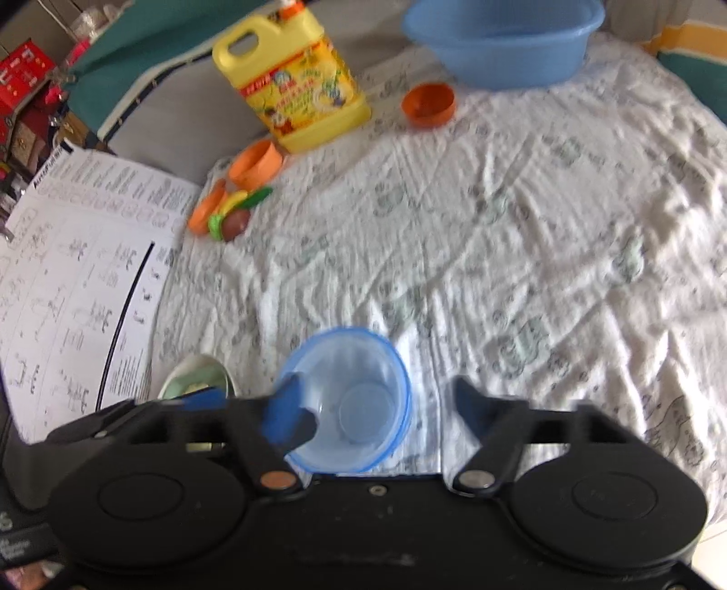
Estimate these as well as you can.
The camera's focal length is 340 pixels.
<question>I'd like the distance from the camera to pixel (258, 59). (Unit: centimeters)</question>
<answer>34.0</answer>
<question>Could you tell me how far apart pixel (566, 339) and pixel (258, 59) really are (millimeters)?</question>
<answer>464</answer>
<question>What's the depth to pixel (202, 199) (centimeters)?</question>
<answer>58.6</answer>
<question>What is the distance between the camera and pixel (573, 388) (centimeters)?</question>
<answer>18.7</answer>
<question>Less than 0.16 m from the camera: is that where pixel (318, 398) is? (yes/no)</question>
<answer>No.</answer>
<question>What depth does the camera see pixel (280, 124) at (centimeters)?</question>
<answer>43.6</answer>
